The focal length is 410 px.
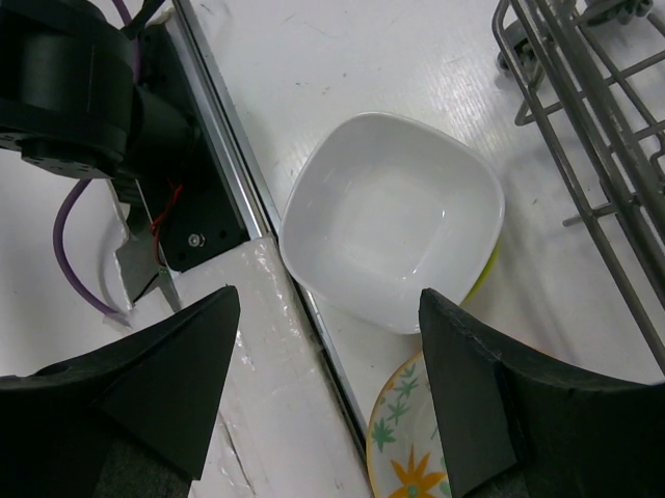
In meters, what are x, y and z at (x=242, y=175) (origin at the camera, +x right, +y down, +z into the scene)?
(-0.077, -0.056, 0.322)

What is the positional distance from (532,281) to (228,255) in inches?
8.57

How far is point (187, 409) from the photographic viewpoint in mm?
102

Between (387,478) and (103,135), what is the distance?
23.9cm

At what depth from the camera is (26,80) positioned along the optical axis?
190 millimetres

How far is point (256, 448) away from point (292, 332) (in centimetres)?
9.3

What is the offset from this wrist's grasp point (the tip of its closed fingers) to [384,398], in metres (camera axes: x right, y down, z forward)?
(0.029, 0.063, 0.069)

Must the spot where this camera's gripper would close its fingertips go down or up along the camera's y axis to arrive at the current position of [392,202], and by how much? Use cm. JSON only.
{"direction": "up", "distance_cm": 4.5}

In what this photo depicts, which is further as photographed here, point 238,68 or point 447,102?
point 238,68

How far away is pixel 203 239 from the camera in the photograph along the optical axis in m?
0.319

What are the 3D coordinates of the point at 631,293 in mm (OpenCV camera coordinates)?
(174, 28, 241)

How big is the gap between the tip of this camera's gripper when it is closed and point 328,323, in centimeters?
15.3

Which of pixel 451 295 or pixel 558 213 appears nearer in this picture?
pixel 451 295

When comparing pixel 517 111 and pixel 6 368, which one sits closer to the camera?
pixel 517 111

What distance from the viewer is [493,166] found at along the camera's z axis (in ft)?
0.884

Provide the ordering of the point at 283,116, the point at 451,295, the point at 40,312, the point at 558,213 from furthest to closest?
the point at 40,312, the point at 283,116, the point at 558,213, the point at 451,295

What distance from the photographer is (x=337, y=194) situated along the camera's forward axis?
0.245 meters

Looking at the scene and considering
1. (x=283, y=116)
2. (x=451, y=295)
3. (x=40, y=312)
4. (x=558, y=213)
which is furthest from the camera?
(x=40, y=312)

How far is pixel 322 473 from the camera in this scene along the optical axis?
289 millimetres

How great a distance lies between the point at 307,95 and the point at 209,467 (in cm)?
30.0

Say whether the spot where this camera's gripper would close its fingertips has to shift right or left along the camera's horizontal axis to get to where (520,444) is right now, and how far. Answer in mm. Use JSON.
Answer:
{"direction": "right", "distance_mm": 33}

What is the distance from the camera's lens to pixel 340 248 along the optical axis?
252 mm

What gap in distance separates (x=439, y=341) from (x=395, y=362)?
0.575 feet

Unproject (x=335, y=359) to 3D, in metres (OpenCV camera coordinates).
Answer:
(-0.004, 0.082, 0.297)

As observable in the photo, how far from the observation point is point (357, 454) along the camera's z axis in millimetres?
286

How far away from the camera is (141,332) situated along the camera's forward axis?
0.327ft

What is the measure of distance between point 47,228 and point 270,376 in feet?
0.865
